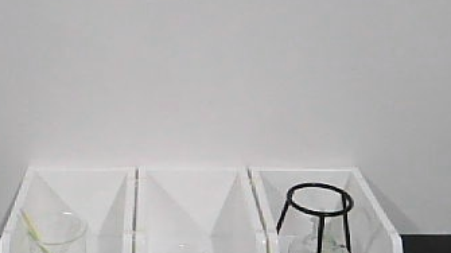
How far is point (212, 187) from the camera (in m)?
0.940
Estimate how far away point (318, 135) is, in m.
0.919
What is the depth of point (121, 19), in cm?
85.8
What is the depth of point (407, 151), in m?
0.942
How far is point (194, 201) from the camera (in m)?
0.952
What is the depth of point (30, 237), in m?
0.817
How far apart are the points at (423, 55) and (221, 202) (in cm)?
33.8
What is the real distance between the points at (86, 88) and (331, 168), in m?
0.362
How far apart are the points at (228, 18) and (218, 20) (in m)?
0.013
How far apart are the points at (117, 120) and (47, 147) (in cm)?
10.6
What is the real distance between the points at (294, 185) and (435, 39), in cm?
26.8
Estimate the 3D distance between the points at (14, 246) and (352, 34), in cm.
51.0
